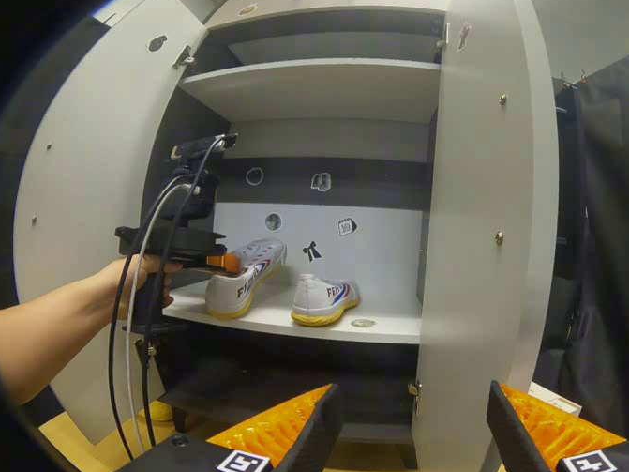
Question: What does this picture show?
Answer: It shows an open white cabinet with a pair of white shoes on a shelf, and a person's hand holding a gripper device up to one of them.

Question: Can you tell me whether the white shoe at [245, 277] or the spot at [505, 407] is closer to the camera?
Answer: The spot at [505, 407] is nearer.

Question: Tell me the distance from the viewpoint to the spot at [620, 431]. No need to be exact.
Answer: The depth is 334 millimeters.

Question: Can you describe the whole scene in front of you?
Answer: A tall cabinet with white doors stands open, and a pair of white shoes with yellowish soles sits on one of its shelves, while the shelves above look empty. From the left, a person's arm reaches in holding a black gripper device with cables and an orange tip near one shoe. Your own orange-padded gripper fingers are visible at the bottom, and there is dark material at the right.

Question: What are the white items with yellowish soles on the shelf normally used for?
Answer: Wearing on the feet.

Question: How far is the spot at [466, 144] from where the picture was taken? No need to be exact.
Answer: Approximately 215 millimeters.

Question: How far does the camera sit from the spot at [255, 220]? No need to be exact.
Answer: It's about 702 millimeters away.

